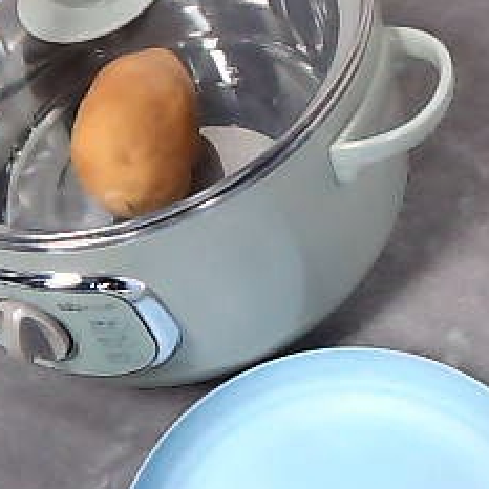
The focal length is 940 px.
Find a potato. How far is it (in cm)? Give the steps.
Pixel: (137, 145)
Opposite edges: (72, 140), (197, 126)
Apparent size = √((197 - 72)² + (140 - 126)²) = 126 px
Physical size ≈ 6.3 cm
Distance from the camera = focal length × physical size / apparent size = 940 × 6.3 / 126 = 47.0 cm
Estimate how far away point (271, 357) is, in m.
0.473
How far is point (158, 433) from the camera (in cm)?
47.3
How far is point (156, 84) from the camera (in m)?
0.463
